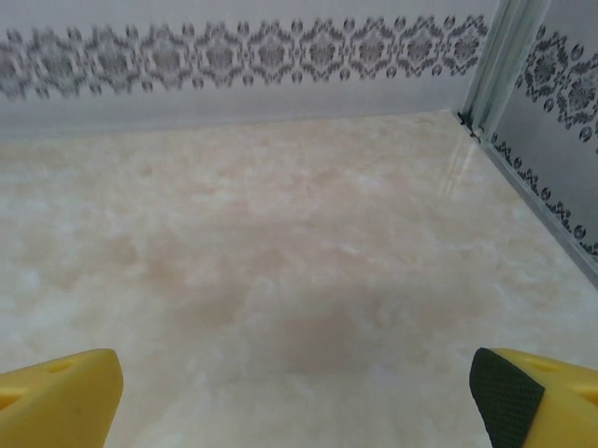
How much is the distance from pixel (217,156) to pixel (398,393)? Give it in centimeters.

29.5 centimetres

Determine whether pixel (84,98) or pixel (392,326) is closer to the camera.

pixel (392,326)

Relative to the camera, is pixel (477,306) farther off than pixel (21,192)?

nope

